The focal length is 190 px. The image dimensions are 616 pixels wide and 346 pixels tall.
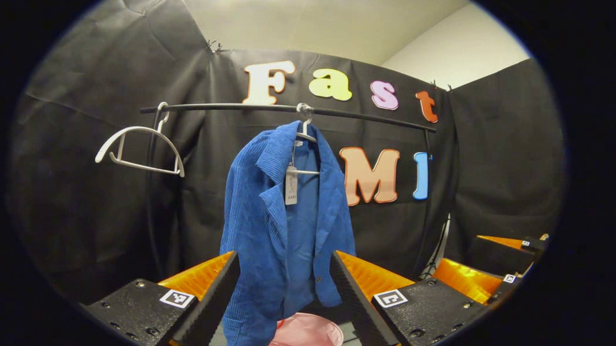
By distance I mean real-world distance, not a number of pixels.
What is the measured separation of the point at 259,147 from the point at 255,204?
4.01 inches

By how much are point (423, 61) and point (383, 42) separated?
20.35 inches

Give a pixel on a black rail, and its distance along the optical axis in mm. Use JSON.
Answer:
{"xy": [239, 106], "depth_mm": 376}

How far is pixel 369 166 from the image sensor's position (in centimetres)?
82.3

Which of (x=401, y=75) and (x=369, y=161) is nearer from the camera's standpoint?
(x=369, y=161)

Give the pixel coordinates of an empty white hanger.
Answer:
(143, 145)

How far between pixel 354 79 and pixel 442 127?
0.691 metres

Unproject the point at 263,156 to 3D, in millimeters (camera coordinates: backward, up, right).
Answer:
(-273, 28, -66)

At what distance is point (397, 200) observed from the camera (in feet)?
2.780

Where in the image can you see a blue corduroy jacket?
(280, 229)

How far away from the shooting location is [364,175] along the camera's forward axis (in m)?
0.816

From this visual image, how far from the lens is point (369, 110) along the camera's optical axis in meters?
0.877

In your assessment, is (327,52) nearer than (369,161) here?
No

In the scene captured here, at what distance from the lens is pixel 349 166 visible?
80.5 cm

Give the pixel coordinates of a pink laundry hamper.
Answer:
(303, 335)

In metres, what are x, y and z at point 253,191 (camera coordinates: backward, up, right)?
(-0.272, -0.032, -0.081)

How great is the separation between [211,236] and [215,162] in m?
0.369

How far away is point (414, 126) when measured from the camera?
0.522 meters

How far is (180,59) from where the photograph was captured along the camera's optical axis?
0.488 metres

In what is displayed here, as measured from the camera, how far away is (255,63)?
2.624ft

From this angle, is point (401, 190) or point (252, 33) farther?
point (252, 33)
